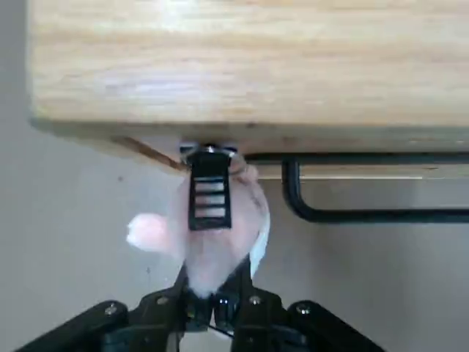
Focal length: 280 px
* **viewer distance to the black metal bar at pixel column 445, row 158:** 0.137 metres.
